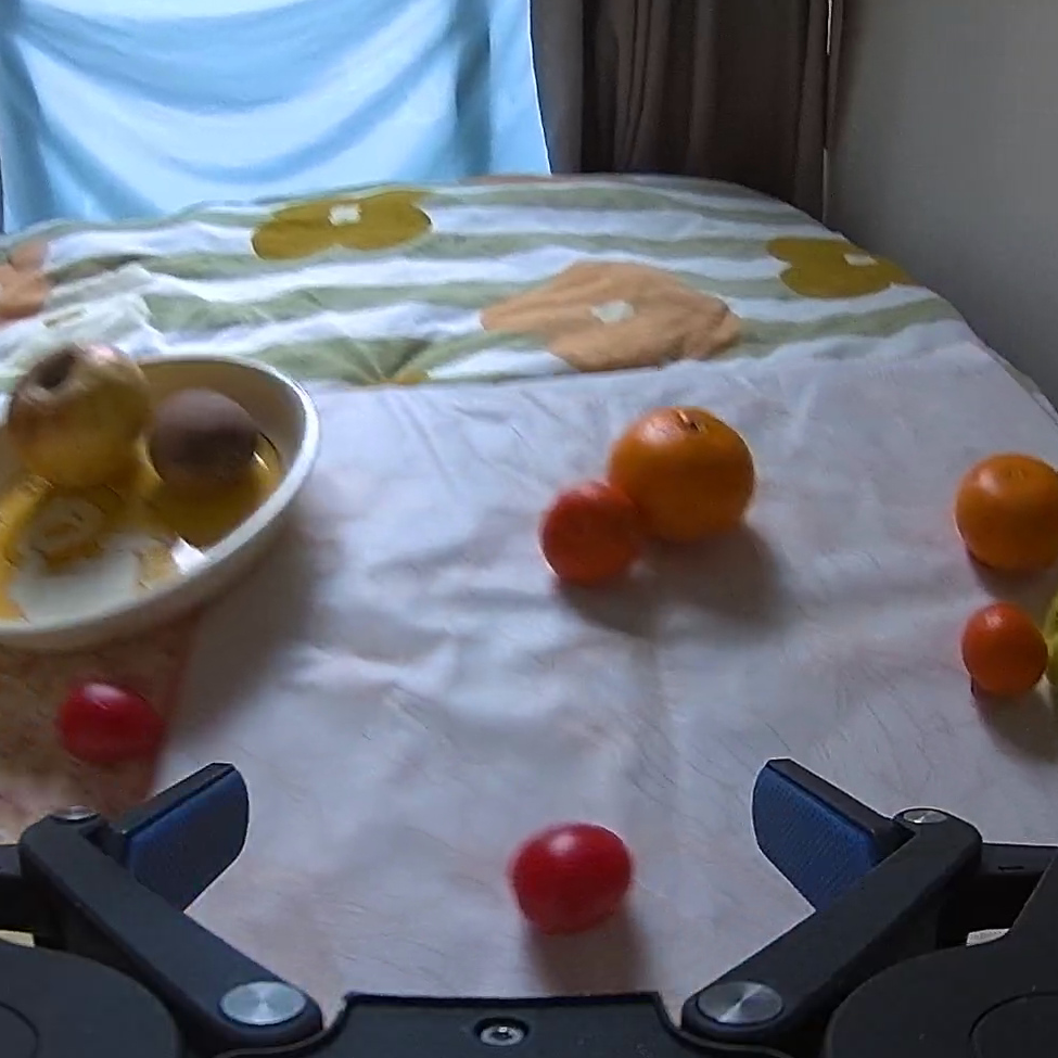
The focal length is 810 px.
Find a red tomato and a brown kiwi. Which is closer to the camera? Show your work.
Red tomato: at (571, 877), depth ~ 20.4 cm
Brown kiwi: at (201, 448), depth ~ 32.9 cm
Depths: 20.4 < 32.9
Closer: red tomato
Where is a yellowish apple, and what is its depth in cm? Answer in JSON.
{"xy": [80, 412], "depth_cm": 32.0}
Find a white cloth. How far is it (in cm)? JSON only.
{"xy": [433, 657], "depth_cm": 28.8}
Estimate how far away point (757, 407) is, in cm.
40.9
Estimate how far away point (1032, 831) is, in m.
0.22
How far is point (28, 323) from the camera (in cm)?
95.1
